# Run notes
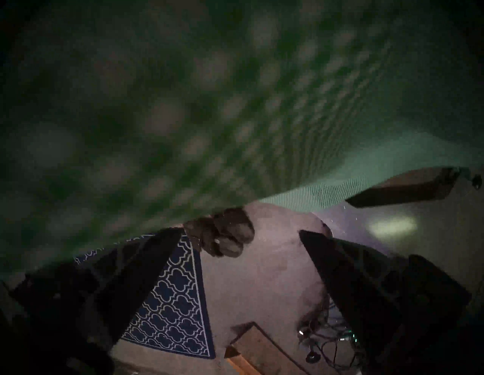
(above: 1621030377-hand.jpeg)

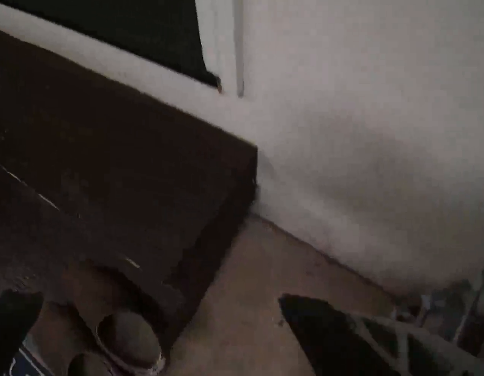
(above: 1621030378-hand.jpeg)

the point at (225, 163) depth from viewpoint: 59 centimetres
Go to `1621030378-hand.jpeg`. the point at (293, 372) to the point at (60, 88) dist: 75 centimetres
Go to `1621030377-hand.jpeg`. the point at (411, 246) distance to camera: 56 centimetres
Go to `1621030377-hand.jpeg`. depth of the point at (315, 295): 72 centimetres
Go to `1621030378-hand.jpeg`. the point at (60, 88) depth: 66 centimetres
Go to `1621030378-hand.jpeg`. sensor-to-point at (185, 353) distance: 79 centimetres
